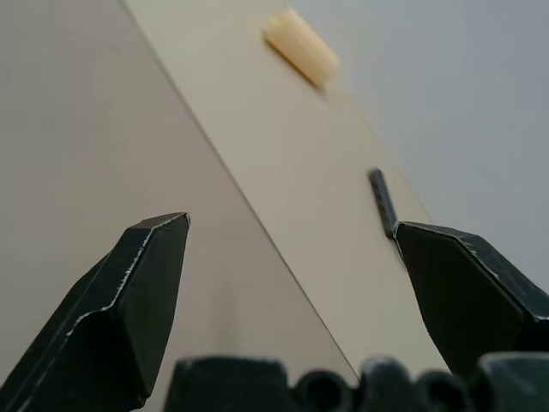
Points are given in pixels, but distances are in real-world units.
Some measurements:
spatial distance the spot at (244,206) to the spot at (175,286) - 158 mm
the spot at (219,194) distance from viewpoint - 234 mm
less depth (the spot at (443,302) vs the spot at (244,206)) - the spot at (443,302)
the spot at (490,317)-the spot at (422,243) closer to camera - the spot at (490,317)
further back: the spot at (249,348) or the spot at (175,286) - the spot at (249,348)
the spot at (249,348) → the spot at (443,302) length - 122 mm
